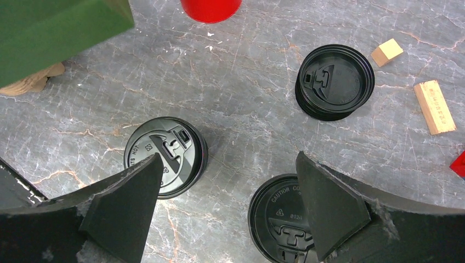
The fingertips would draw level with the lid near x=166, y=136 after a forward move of 6.9 cm.
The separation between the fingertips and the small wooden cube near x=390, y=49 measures 32.5 cm.
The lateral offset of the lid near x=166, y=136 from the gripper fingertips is 6.5 cm left.
